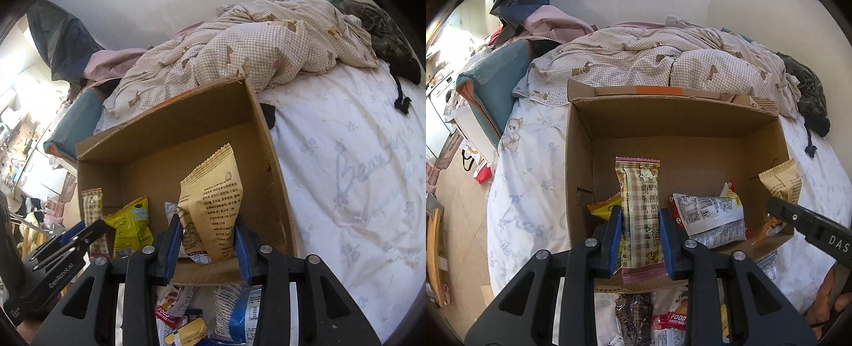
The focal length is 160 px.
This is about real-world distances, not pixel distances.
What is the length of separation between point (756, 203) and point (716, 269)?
24.0cm

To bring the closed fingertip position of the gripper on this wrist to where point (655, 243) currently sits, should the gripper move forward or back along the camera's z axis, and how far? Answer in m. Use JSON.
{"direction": "back", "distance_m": 0.019}

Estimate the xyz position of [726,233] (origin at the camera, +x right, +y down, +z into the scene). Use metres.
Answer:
(0.107, 0.077, 0.172)

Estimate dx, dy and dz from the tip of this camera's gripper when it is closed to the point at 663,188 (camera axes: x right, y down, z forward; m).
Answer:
(0.034, -0.009, 0.103)

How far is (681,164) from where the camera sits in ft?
0.798

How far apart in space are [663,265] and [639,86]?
31.1 cm

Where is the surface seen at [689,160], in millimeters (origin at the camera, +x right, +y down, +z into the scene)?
(77, -15, 246)

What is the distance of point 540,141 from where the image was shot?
1.040ft

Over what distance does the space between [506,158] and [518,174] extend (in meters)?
0.075

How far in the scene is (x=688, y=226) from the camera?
201 millimetres

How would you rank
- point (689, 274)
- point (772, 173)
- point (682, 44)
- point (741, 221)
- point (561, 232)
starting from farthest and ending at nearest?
point (682, 44) > point (561, 232) > point (741, 221) > point (772, 173) > point (689, 274)

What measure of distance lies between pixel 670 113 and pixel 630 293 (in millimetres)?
233

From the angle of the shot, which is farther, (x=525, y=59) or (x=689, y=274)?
(x=525, y=59)

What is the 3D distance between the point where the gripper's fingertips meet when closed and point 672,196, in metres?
0.103

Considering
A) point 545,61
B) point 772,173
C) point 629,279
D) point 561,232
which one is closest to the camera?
point 629,279

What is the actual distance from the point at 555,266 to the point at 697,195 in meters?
0.216

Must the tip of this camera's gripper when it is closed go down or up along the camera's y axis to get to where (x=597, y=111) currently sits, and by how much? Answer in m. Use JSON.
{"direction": "up", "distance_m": 0.098}

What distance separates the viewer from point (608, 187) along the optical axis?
228mm

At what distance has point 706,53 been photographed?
13.27 inches

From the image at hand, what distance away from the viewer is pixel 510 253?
17.9 centimetres

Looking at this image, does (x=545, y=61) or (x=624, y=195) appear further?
(x=545, y=61)

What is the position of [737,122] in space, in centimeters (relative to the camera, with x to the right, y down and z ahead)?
(14.1, -7.0, 19.9)

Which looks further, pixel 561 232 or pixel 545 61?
pixel 545 61

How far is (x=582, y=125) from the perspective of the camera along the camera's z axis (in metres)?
0.178

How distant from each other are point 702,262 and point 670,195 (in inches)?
6.46

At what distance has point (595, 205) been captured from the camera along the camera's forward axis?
6.66 inches

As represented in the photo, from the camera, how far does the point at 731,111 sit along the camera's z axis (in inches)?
6.80
